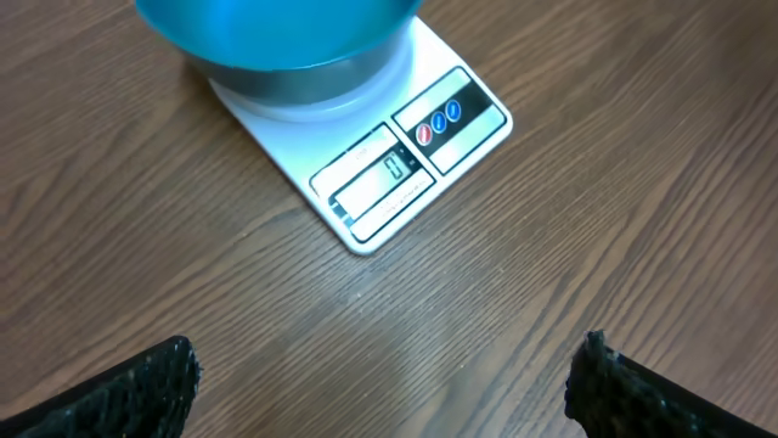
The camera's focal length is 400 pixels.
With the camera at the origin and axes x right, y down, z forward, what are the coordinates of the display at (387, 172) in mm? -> (-2, -32, 265)
